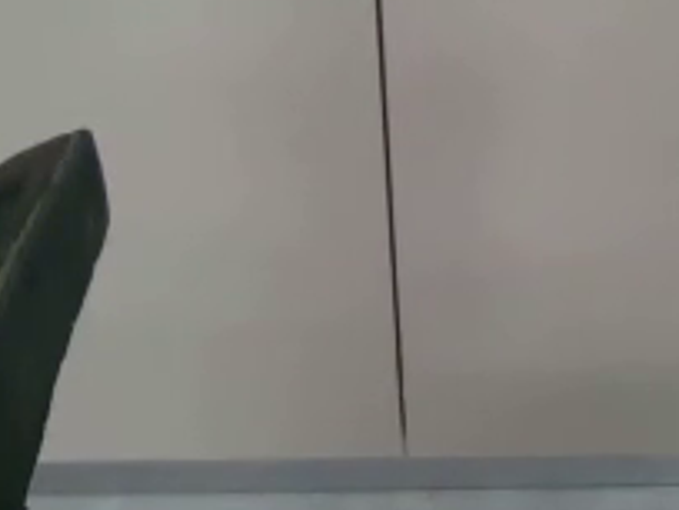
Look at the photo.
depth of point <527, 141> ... 58.1 cm
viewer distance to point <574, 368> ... 70.1 cm
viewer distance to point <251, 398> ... 73.1 cm
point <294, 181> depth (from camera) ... 60.6 cm
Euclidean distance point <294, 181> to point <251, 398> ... 18.7 cm
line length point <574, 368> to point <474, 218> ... 14.6 cm
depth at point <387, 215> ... 61.9 cm
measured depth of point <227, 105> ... 57.3 cm
